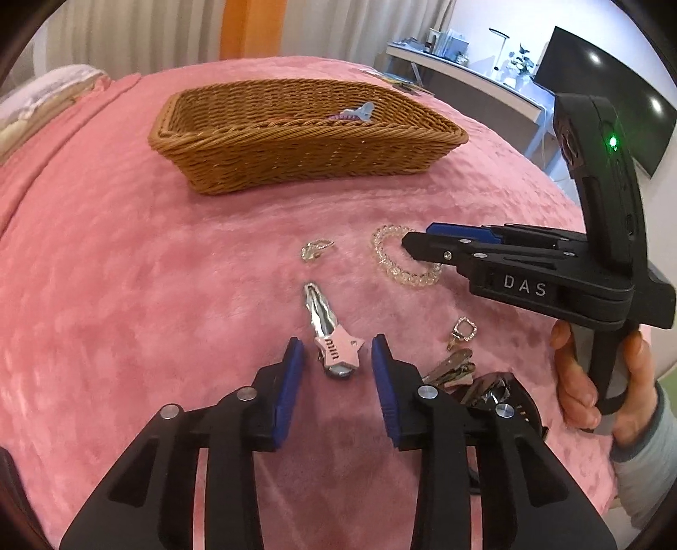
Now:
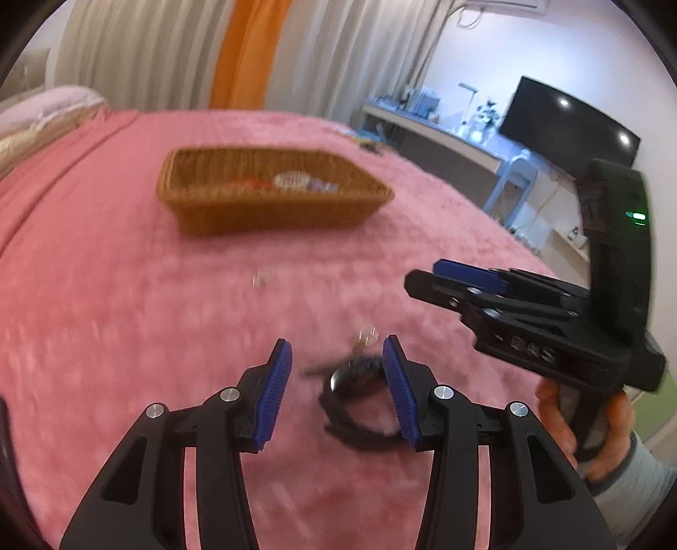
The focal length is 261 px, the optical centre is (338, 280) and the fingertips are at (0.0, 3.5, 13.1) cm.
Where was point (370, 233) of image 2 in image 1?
[438, 182]
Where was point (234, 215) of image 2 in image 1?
[263, 162]
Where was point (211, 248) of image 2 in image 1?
[234, 208]
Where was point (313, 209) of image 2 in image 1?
[369, 151]
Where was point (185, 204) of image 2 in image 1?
[193, 148]
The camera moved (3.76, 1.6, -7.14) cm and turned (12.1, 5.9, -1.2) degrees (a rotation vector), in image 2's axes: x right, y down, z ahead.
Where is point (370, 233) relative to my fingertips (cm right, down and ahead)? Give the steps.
Match in image 1: (438, 182)
Lens distortion: too large to triangulate
Depth ~ 35.4 cm
Right of the camera ~ 4.5 cm
Down from the camera ~ -6.4 cm
From the fingertips = (right, down, depth) - fingertips = (4.5, -6.4, 35.4) - (0.0, 3.5, 13.1) = (4.5, -9.9, 22.3) cm
Between the fingers? no
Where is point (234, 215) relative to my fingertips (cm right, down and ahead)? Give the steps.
Match in image 1: (263, 162)
Lens distortion: too large to triangulate
Depth ~ 24.5 cm
Right of the camera ~ -10.6 cm
Down from the camera ~ -6.6 cm
From the fingertips = (right, down, depth) - fingertips = (-10.6, -6.6, 24.5) - (0.0, 3.5, 13.1) = (-10.6, -10.1, 11.4) cm
Between the fingers? no
